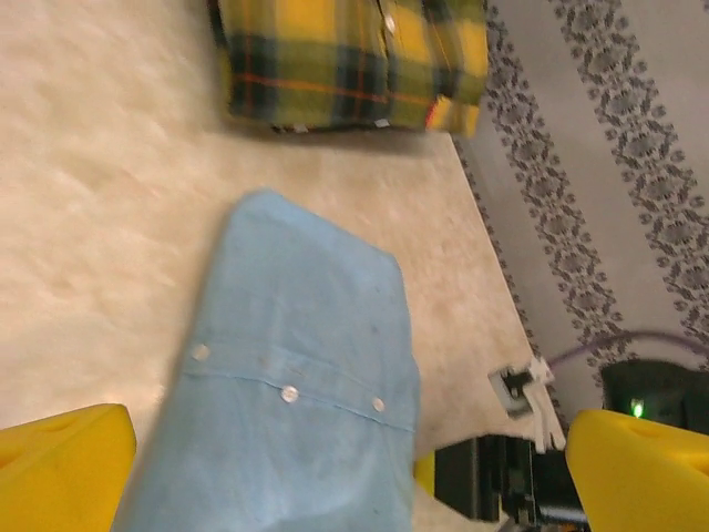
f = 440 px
Estimate the white button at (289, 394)'s position minus the fingertip point, component-wise along the camera axes x right, y down, z forward, in centimetres.
(-4.3, 5.7, 22.8)
